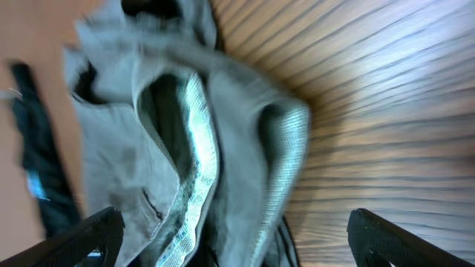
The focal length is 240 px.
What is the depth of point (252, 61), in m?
0.16
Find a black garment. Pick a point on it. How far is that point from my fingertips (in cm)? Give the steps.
Where the fingertips would meet: pixel (234, 220), depth ≈ 9.5 cm
Black garment: pixel (48, 185), depth ≈ 50.1 cm
Forward = object depth − fingertip depth = 50.1 − 9.5 = 40.6 cm
Right of the fingertips ≈ -39.3 cm
Down from the fingertips ≈ 7.7 cm
Distance = √(forward² + right² + down²) = √(40.6² + (-39.3)² + 7.7²) = 57.0 cm
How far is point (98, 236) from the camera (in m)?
0.08
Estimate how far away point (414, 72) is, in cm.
10.9
